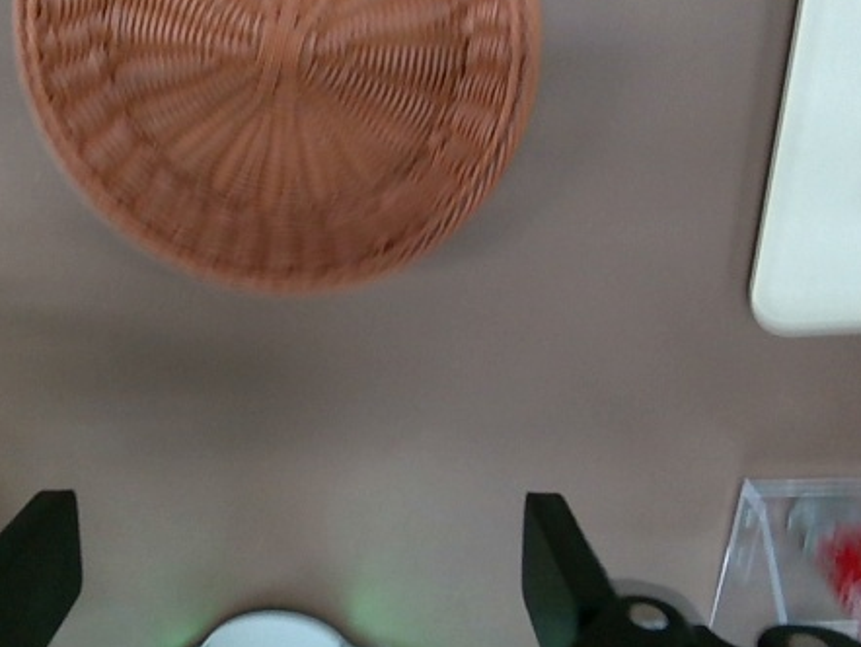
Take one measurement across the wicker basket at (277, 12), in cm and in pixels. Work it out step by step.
Real size ≈ 28.9 cm
Opposite edges: (16, 38), (538, 38)
Size in pixels = 538 − 16 = 522 px
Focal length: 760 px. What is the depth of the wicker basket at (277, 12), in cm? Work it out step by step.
Distance = focal length × real size / size in pixels = 760 × 28.9 / 522 = 42.1 cm
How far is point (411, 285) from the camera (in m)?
0.544
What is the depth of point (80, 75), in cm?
45.2
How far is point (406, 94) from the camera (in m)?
0.470
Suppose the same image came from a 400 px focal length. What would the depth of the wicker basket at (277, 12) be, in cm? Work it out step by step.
Distance = focal length × real size / size in pixels = 400 × 28.9 / 522 = 22.1 cm
